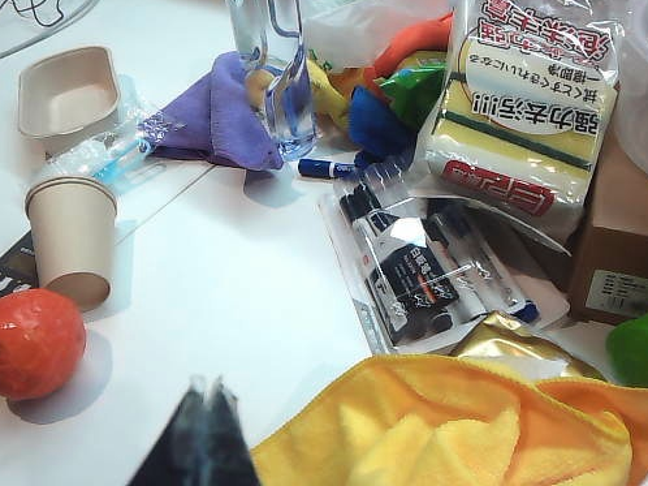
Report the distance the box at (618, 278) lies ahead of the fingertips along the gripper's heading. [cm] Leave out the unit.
22.8
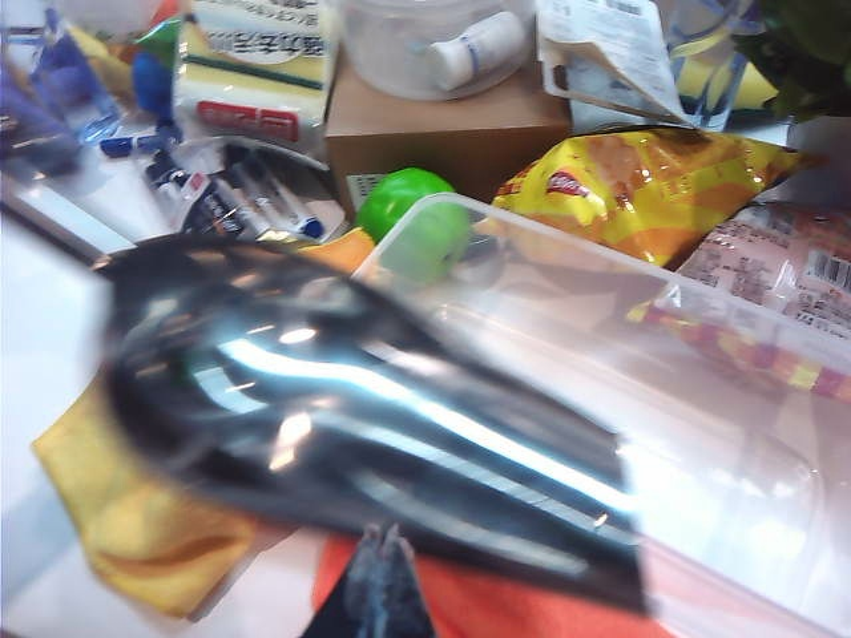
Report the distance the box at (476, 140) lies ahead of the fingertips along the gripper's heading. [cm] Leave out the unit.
36.8
